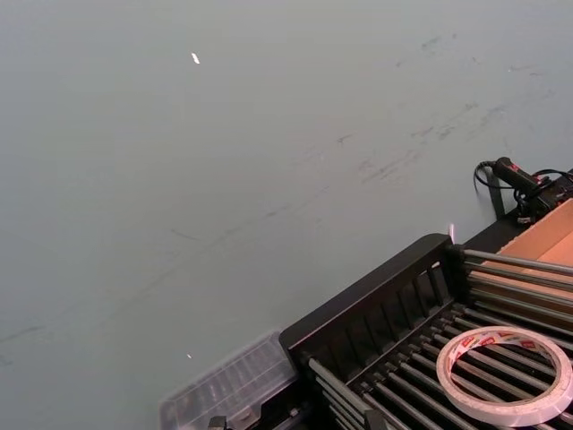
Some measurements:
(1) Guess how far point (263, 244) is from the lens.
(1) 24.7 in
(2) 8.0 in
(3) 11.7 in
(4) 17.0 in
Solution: 4
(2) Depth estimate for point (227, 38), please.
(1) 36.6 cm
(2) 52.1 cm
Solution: 1
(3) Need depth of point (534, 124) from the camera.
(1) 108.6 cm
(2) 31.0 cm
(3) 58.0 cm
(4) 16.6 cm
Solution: 3
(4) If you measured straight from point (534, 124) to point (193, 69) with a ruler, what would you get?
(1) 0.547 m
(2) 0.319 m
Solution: 1
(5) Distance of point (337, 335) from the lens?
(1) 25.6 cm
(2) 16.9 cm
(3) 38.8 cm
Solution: 3
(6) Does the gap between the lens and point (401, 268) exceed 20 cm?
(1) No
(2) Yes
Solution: 2
